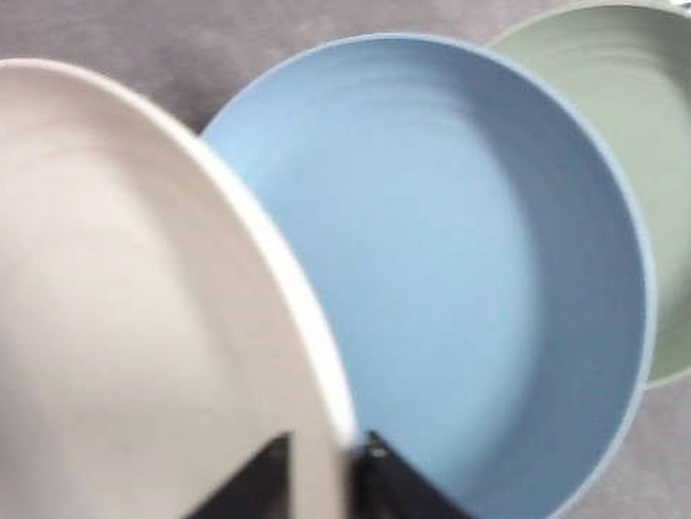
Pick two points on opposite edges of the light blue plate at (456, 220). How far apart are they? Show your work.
Real size ≈ 17.0 cm
Edges: (348, 39), (588, 480)
Apparent size = sqrt((588 - 348)^2 + (480 - 39)^2) = 502 px
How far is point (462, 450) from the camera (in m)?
0.247
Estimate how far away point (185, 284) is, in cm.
16.5
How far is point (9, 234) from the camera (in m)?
0.188
